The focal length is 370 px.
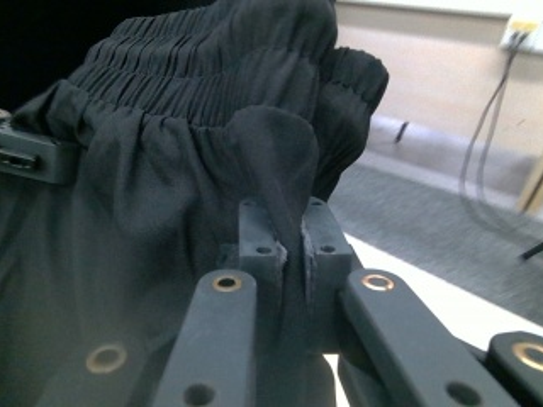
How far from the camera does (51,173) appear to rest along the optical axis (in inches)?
7.03

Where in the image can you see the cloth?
(143, 211)

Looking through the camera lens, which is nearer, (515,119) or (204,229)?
(204,229)

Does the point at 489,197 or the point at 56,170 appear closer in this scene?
the point at 56,170

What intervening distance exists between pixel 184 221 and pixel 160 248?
1.4 centimetres

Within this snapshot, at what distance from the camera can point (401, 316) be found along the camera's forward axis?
0.210 feet

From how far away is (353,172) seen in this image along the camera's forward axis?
5.600ft

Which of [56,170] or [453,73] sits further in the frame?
[453,73]

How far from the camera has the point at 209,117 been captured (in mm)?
150

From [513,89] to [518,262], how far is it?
575mm

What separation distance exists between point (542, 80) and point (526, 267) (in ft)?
1.96

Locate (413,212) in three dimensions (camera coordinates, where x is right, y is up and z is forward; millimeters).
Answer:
(553, -36, 1486)

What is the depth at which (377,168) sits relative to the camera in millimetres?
1720

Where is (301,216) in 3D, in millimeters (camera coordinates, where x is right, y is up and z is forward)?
(8, -4, 104)

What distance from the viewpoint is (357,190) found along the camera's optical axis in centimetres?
160.5

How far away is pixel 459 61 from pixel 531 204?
602 mm

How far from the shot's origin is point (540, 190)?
1.39 metres

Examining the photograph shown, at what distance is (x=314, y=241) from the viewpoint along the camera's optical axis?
0.291 feet
